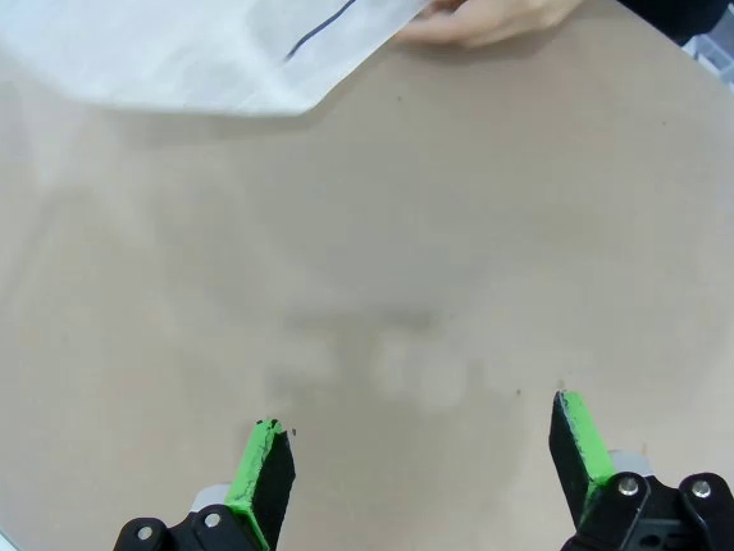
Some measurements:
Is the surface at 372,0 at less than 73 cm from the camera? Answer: Yes
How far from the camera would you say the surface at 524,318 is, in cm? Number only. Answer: 26.1
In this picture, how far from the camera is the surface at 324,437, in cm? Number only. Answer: 24.3
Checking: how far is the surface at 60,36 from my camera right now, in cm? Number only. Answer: 28.0
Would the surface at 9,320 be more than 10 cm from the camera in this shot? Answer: Yes
